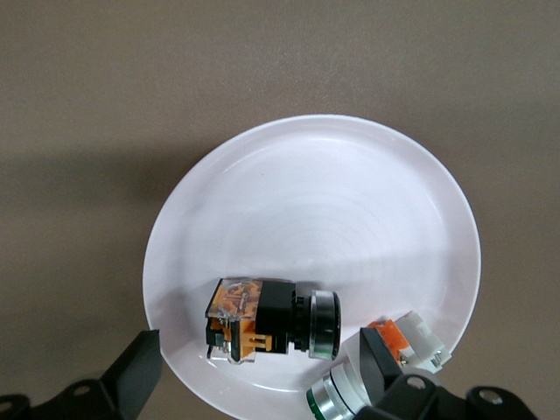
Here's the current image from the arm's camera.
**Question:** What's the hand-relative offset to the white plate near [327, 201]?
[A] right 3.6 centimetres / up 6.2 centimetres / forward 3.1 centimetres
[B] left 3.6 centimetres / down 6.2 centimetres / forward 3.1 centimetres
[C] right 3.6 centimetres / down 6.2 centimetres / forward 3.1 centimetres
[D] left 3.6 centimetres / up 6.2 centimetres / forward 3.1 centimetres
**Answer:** [A]

